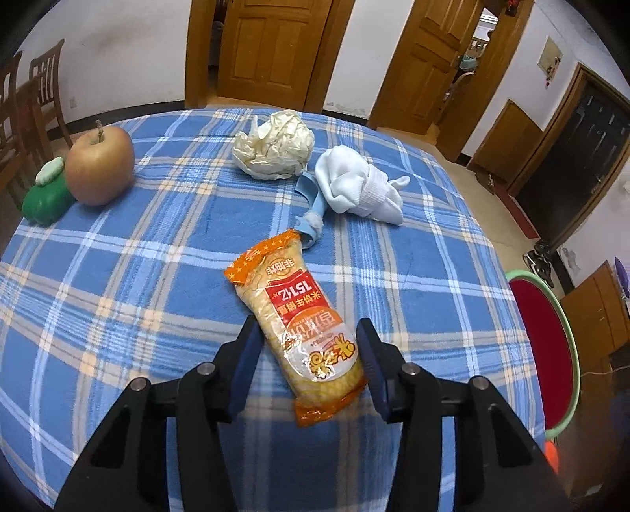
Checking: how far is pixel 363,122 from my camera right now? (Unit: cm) 157.5 centimetres
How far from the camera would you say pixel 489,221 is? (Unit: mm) 1401 millimetres
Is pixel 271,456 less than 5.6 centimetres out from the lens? no
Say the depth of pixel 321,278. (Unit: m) 0.155 metres
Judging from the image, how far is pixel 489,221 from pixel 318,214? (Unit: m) 1.801 metres
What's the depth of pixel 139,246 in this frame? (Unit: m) 0.135 metres
